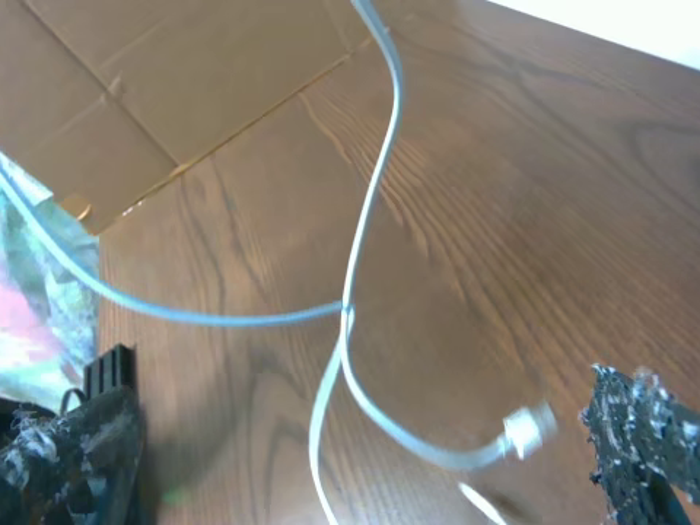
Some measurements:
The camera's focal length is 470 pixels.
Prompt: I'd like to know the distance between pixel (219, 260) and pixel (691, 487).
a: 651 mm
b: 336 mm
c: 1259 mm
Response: a

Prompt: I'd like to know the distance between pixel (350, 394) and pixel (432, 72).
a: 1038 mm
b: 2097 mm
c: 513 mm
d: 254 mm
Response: c

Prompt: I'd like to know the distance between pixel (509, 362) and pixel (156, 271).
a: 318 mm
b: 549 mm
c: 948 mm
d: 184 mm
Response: b

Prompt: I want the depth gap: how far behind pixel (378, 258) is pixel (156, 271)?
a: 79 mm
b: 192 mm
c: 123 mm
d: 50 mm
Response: b

